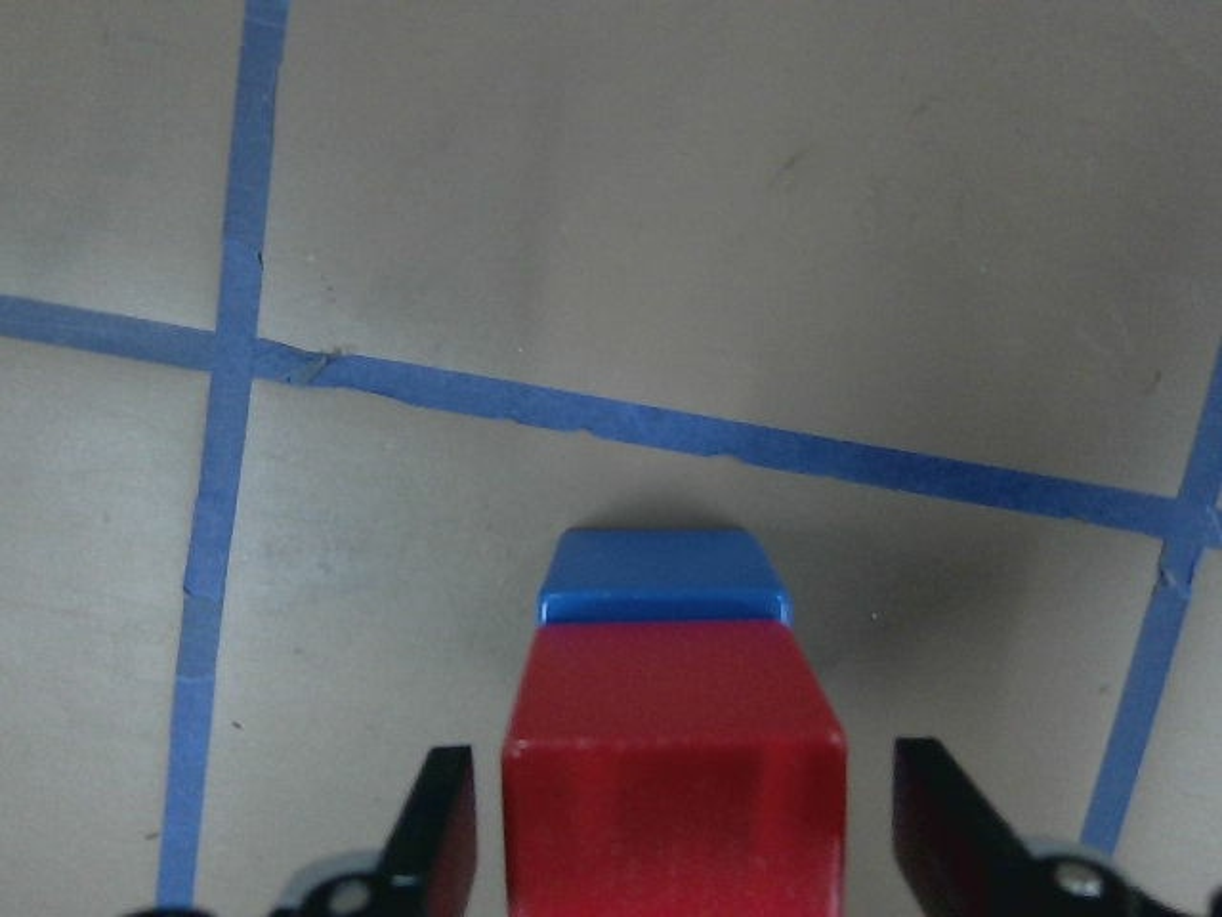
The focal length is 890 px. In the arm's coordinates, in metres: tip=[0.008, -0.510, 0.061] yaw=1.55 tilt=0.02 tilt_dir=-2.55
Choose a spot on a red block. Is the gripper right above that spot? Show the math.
Red block: at (673, 763)
Spot straight below the gripper: (680, 778)
Error right in the image ~ -0.002 m
Error up in the image ~ 0.016 m
Image right, in the arm's axes = (cos(yaw), sin(yaw)) = (cos(1.55), sin(1.55)) = (0.021, 1.000)
Image up, in the arm's axes = (-sin(yaw), cos(yaw)) = (-1.000, 0.021)
Move = error right * image right + error up * image up = -0.002 * (0.021, 1.000) + 0.016 * (-1.000, 0.021) = (-0.016, -0.002) m
Goal = tip + move = (0.008, -0.510) + (-0.016, -0.002) = (-0.008, -0.512) m
Length of the move = sqrt((-0.016)**2 + (-0.002)**2) = 0.016 m
Lined up (within 0.02 m)? 0.016 < 0.02, so yes
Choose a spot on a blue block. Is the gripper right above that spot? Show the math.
Blue block: at (665, 577)
Spot straight below the gripper: (680, 778)
Error right in the image ~ -0.001 m
Error up in the image ~ 0.031 m
Image right, in the arm's axes = (cos(yaw), sin(yaw)) = (cos(1.55), sin(1.55)) = (0.021, 1.000)
Image up, in the arm's axes = (-sin(yaw), cos(yaw)) = (-1.000, 0.021)
Move = error right * image right + error up * image up = -0.001 * (0.021, 1.000) + 0.031 * (-1.000, 0.021) = (-0.031, 0.000) m
Goal = tip + move = (0.008, -0.510) + (-0.031, 0.000) = (-0.023, -0.510) m
Length of the move = sqrt((-0.031)**2 + 0.000**2) = 0.031 m
Lined up (within 0.02 m)? 0.031 >= 0.02, so no
